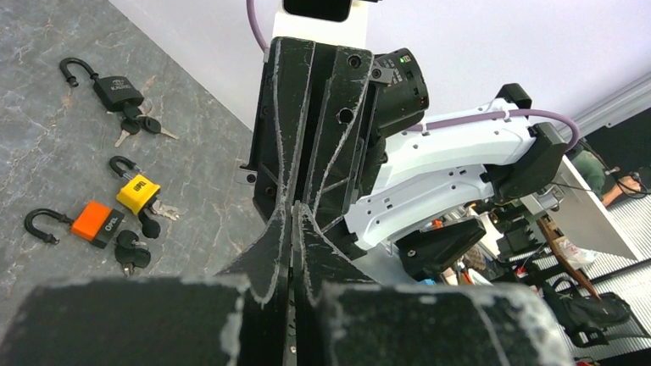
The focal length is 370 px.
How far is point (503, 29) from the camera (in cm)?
64.9
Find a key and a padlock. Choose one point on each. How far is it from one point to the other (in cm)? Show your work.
Key: pixel (150, 124), depth ~ 57.2 cm
Padlock: pixel (95, 225), depth ~ 41.2 cm
Difference in the image plane ~ 13.2 cm
Depth difference = 57.2 - 41.2 = 16.0 cm
Total distance = sqrt(difference in the image plane**2 + depth difference**2) = sqrt(13.2**2 + 16.0**2) = 20.7 cm
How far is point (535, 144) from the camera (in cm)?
39.5
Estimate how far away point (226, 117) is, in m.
0.75
